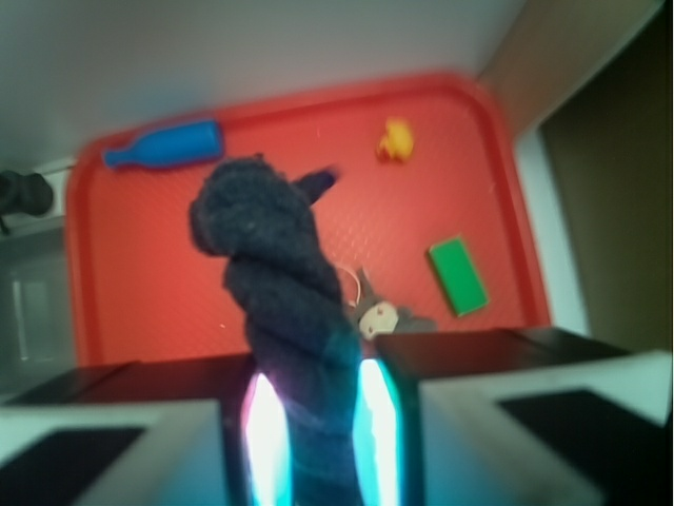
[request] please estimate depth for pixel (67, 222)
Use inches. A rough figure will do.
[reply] Approximately 12 in
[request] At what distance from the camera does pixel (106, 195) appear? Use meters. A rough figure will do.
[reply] Approximately 0.32 m
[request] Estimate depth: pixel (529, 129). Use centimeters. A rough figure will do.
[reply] Approximately 27 cm
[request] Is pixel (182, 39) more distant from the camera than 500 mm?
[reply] Nope
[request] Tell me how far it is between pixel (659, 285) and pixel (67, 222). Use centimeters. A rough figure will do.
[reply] Approximately 49 cm
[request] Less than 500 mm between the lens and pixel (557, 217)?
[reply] Yep
